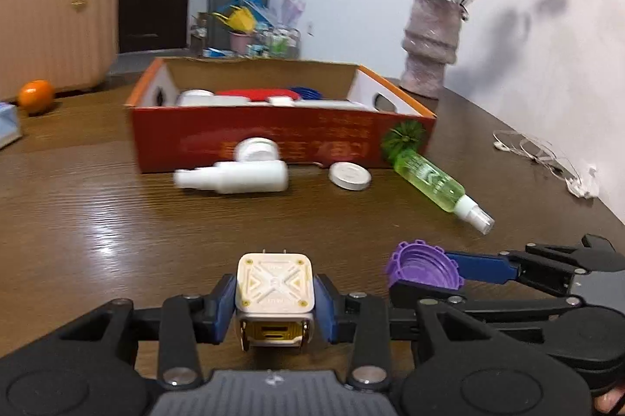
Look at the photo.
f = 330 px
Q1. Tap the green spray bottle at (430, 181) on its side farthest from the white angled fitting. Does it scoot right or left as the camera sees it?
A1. left

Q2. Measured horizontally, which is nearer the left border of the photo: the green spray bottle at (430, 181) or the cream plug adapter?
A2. the cream plug adapter

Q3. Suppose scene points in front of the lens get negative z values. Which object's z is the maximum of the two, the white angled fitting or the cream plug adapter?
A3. the cream plug adapter

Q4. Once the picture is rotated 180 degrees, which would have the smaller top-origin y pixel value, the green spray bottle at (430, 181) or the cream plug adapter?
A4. the cream plug adapter

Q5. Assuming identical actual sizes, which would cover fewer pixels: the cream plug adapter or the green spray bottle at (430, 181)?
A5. the green spray bottle

